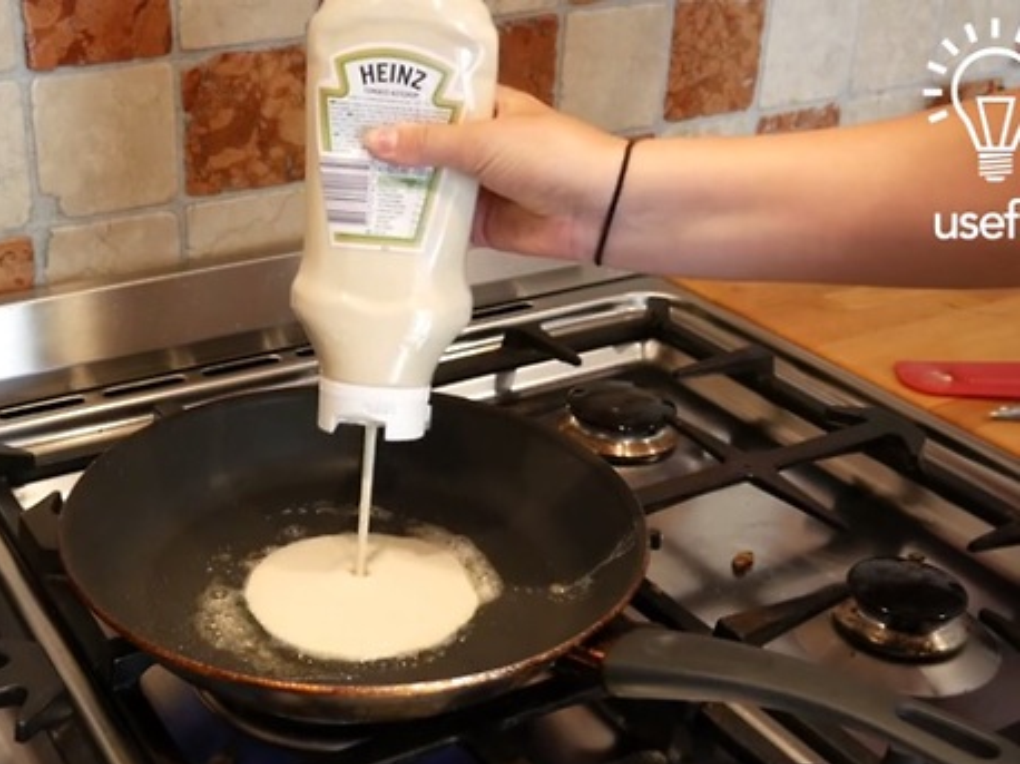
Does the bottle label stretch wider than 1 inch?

Yes

